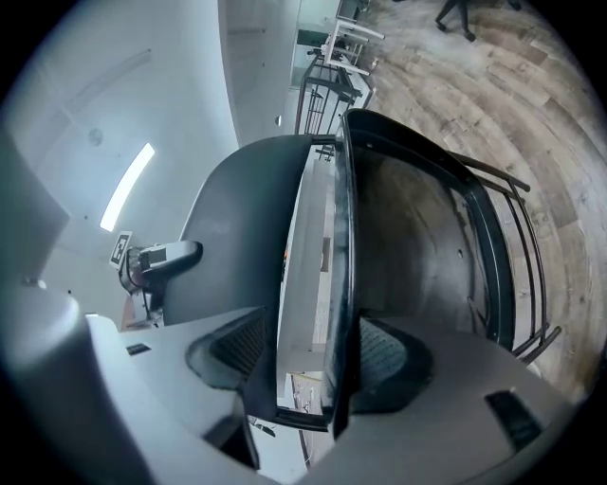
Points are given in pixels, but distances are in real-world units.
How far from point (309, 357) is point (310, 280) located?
0.529ft

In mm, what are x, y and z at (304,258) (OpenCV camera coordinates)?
(1, 40, 285)

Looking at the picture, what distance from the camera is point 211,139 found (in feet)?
7.864

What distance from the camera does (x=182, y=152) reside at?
249.8 cm

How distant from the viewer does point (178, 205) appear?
9.516ft

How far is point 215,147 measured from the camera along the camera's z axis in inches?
102.65

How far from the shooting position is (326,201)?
362 mm

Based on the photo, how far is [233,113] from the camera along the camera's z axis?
6.415 feet

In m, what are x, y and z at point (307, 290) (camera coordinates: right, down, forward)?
(0.007, 0.106, 0.280)

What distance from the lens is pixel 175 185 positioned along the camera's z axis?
8.547ft

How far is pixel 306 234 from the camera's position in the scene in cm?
29.4

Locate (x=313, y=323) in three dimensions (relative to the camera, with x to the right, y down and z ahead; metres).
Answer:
(0.019, 0.180, 0.275)

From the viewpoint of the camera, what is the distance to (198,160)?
2.897m
